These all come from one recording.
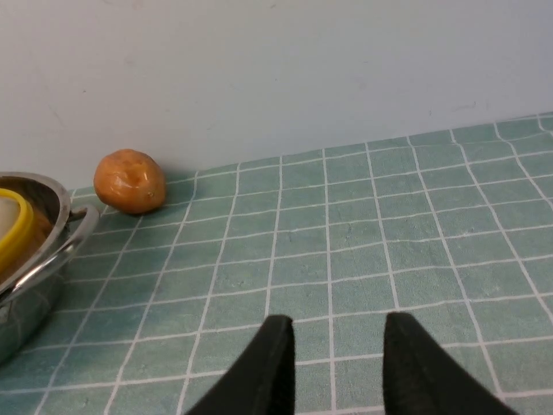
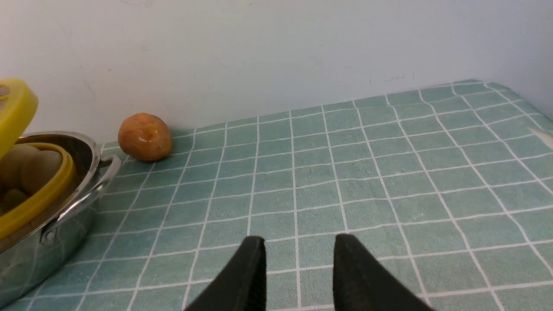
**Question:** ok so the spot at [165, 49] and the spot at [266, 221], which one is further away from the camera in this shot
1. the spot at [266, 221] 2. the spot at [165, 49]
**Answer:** 2

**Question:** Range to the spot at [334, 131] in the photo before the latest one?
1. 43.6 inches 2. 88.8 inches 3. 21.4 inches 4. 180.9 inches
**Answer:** 3

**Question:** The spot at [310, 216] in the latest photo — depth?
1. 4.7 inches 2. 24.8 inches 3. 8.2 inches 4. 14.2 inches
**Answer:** 4

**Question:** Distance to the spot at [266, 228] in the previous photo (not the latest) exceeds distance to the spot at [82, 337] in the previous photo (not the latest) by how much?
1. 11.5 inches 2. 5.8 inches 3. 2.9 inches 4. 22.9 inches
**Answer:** 3

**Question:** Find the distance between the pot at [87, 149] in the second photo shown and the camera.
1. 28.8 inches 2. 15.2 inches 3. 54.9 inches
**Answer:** 2

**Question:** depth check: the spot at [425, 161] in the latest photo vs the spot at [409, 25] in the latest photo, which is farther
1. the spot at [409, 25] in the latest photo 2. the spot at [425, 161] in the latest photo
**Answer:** 1

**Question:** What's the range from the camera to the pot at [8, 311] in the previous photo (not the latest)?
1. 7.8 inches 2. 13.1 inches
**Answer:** 2

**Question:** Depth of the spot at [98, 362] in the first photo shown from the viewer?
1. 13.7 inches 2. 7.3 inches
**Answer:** 1

